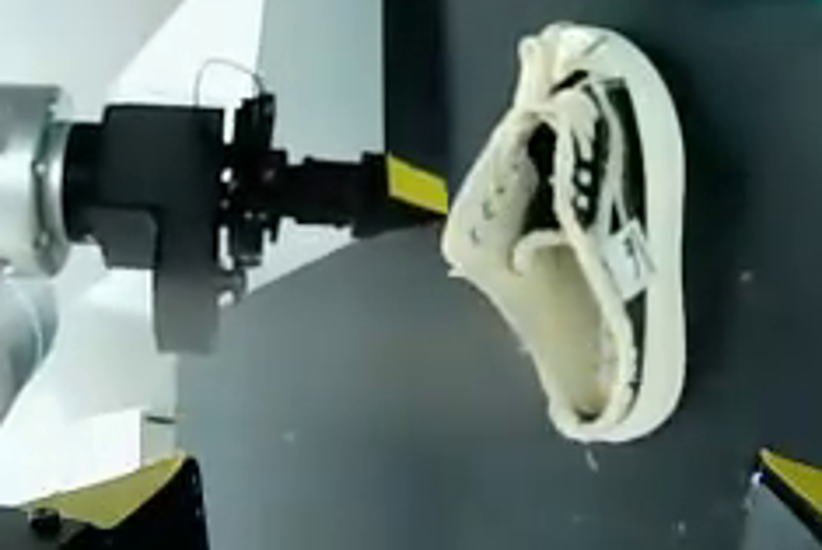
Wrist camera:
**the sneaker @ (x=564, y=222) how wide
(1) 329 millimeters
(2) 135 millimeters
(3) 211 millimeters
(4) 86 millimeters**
2

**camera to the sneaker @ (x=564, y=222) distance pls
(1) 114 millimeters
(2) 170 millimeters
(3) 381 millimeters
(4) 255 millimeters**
3

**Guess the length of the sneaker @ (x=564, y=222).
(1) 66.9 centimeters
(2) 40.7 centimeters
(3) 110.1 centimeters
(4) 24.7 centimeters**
4

